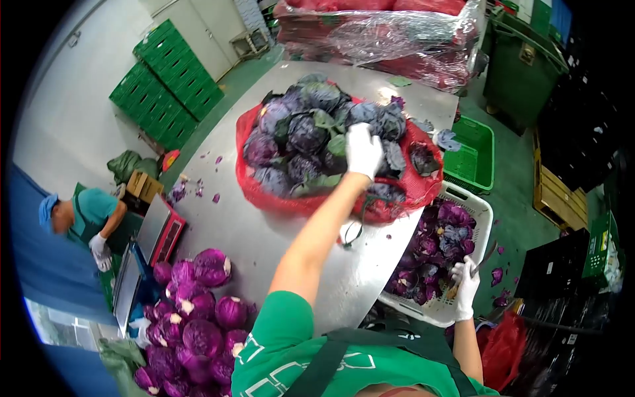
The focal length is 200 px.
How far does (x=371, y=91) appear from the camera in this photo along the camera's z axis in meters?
0.772

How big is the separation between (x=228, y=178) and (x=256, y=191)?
12.88 inches

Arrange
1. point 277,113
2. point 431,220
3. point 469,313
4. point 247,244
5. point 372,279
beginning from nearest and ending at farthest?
point 469,313, point 372,279, point 277,113, point 247,244, point 431,220

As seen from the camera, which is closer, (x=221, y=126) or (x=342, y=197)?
(x=342, y=197)

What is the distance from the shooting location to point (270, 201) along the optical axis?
1.777ft

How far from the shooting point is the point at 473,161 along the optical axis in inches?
49.14

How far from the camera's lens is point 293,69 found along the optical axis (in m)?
0.960

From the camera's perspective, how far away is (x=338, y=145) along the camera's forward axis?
0.541 m

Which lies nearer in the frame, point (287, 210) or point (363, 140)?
point (363, 140)

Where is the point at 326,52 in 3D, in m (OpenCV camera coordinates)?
(0.022, -0.838, 0.931)

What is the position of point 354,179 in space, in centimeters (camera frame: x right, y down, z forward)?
(6.2, -4.1, 39.0)

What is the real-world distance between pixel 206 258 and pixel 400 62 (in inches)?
41.16

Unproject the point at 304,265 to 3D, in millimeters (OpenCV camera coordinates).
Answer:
(-30, 105, 318)

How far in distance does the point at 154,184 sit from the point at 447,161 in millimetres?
2959

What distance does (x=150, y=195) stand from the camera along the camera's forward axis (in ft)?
5.435

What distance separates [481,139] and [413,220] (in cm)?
113.0

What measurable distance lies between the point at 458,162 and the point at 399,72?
94.7 centimetres

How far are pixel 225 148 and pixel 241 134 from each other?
0.229 meters

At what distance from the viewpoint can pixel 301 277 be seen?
1.009 ft

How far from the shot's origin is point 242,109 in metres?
0.936

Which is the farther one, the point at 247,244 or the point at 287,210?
the point at 247,244

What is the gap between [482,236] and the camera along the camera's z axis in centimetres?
68.9

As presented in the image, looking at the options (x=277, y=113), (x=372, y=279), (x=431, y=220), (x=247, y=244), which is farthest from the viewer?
(x=431, y=220)
